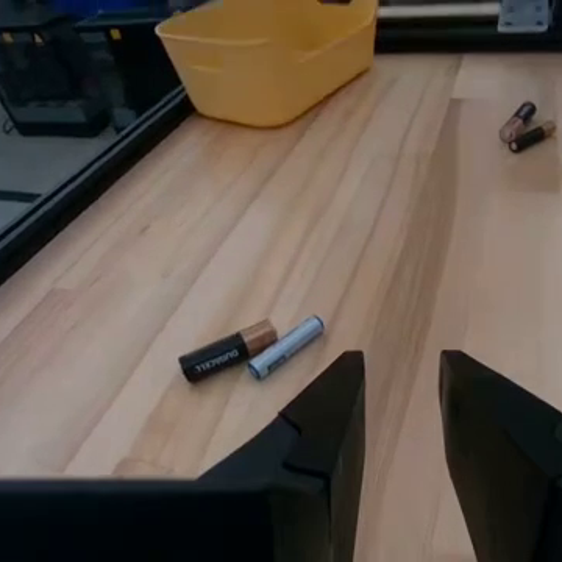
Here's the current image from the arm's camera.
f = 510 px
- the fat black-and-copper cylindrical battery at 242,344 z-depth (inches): 9.9
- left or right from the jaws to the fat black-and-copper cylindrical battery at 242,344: left
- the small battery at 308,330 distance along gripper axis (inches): 5.4
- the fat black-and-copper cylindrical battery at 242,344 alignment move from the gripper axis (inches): 2.5 left, 2.3 down
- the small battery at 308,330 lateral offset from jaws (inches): 1.3 left
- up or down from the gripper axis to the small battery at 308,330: down
